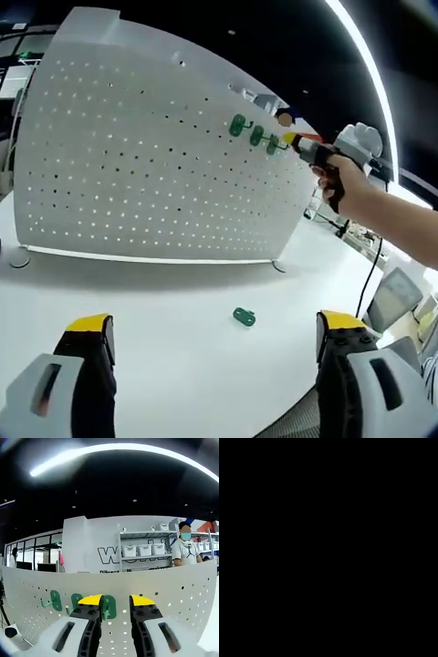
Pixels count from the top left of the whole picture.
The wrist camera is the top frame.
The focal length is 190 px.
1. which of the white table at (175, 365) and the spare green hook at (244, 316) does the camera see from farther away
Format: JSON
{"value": "spare green hook"}
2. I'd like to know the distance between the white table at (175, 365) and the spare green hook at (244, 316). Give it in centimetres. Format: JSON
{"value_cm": 16.2}
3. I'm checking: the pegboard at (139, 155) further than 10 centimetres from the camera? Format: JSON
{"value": true}
